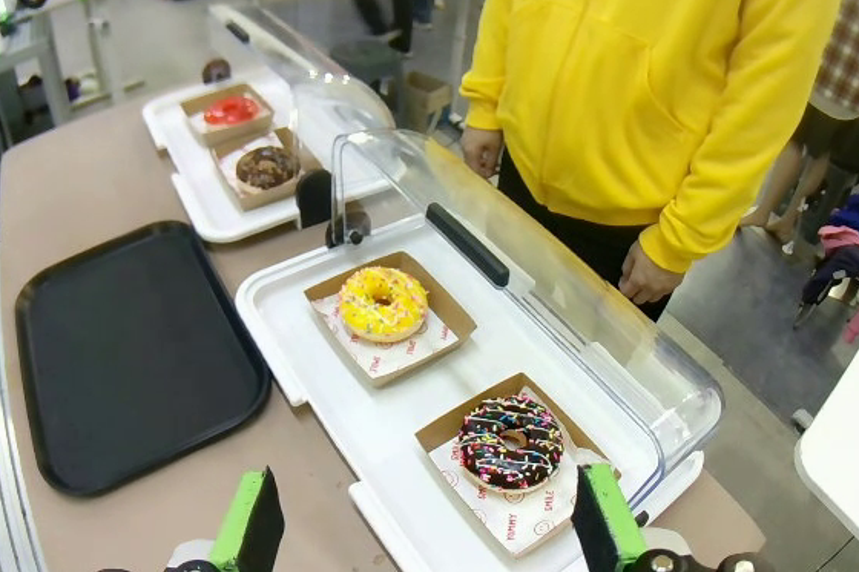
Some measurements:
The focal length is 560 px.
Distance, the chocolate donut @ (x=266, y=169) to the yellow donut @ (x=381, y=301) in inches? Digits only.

11.9

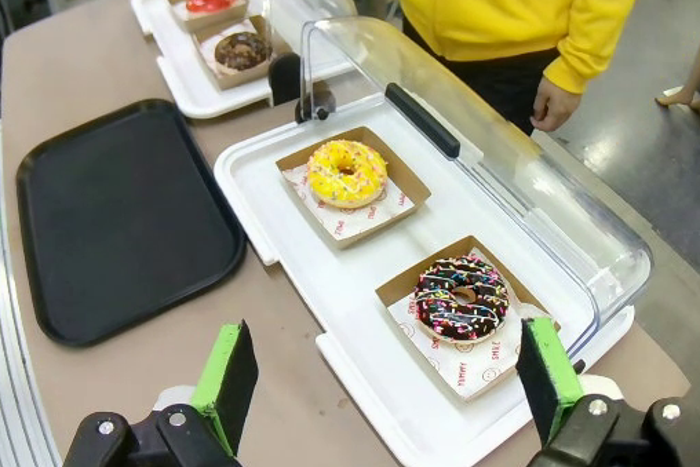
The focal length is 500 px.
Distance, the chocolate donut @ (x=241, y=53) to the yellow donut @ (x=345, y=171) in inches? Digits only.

11.9

